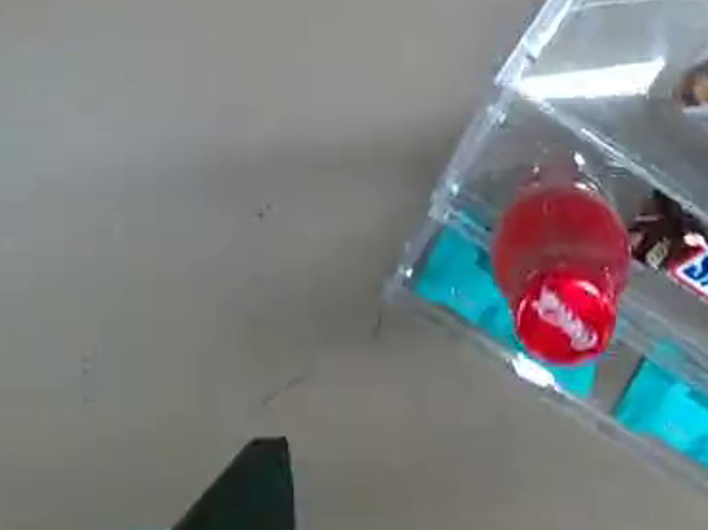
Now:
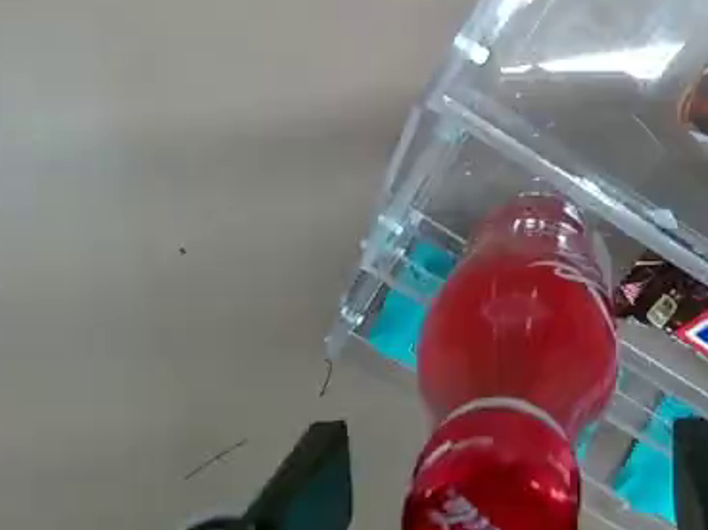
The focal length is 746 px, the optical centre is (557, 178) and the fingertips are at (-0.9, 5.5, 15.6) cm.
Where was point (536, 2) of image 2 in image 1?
[572, 16]
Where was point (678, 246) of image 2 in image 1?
[671, 194]
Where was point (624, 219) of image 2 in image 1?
[633, 171]
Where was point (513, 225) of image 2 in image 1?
[552, 179]
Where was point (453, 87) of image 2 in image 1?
[517, 73]
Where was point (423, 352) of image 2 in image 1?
[499, 249]
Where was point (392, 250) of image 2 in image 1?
[448, 208]
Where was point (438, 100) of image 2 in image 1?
[503, 80]
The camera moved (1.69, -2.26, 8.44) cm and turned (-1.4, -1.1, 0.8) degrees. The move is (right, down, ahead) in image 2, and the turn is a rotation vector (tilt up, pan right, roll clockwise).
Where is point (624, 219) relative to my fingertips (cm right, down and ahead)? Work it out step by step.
Match in image 1: (633, 171)
Lens distortion: small
Corrected for the turn = (633, 171) rotated by (1.4, 1.1, -0.8) degrees = (647, 152)
Parallax in y = 152 − 219 = -67 px
Pixels from centre = 152 − 178 = -26 px
Depth = (focal length × move down − pixels from centre × move ahead) / parallax = (746 × (-2.26) − (-26) × 8.44) / (-67) = (-1685.96 − (-219.44)) / (-67) = -1466.52 / (-67) = 21.9 cm
Right of the camera = (x − centre x) × depth / focal length = (624 − 557) × 21.9 / 746 = 2.0 cm
Down from the camera = (y − centre y) × depth / focal length = (219 − 178) × 21.9 / 746 = 1.2 cm
From the fingertips = (right, down, depth) − fingertips = (2.0, 1.2, 21.9) − (-0.9, 5.5, 15.6) = (2.9, -4.3, 6.3) cm
Is that point where the fingertips would close? no
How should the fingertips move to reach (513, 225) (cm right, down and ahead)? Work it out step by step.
Match in image 1: (552, 179)
Lens distortion: small
Corrected for the turn = (552, 179) rotated by (1.4, 1.1, -0.8) degrees = (566, 161)
Parallax in y = 161 − 225 = -64 px
Pixels from centre = 161 − 178 = -17 px
Depth = (focal length × move down − pixels from centre × move ahead) / parallax = (746 × (-2.26) − (-17) × 8.44) / (-64) = (-1685.96 − (-143.48)) / (-64) = -1542.48 / (-64) = 24.1 cm
Right of the camera = (x − centre x) × depth / focal length = (513 − 557) × 24.1 / 746 = -1.4 cm
Down from the camera = (y − centre y) × depth / focal length = (225 − 178) × 24.1 / 746 = 1.5 cm
From the fingertips = (right, down, depth) − fingertips = (-1.4, 1.5, 24.1) − (-0.9, 5.5, 15.6) = (-0.5, -4.0, 8.5) cm
Is that point where the fingertips would close? no
